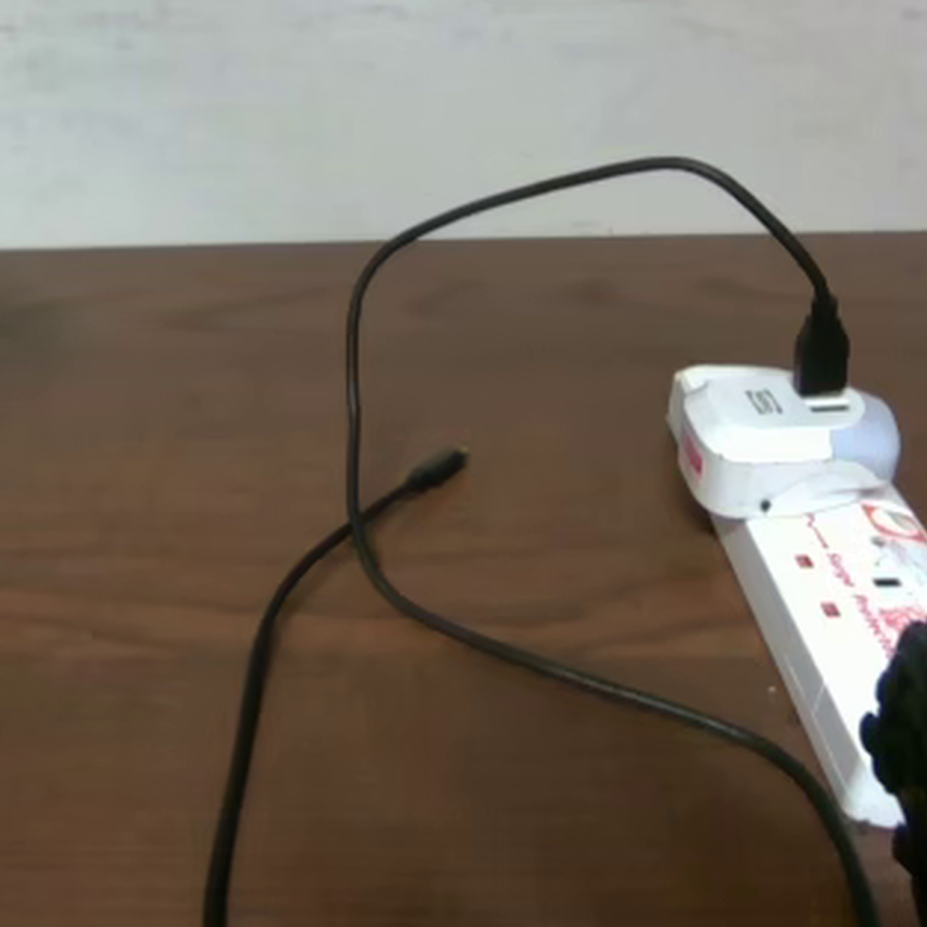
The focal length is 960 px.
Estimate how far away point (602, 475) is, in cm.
39.7
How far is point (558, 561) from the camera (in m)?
0.355
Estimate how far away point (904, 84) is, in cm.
55.2
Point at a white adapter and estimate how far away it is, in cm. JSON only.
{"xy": [786, 457], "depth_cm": 32.6}
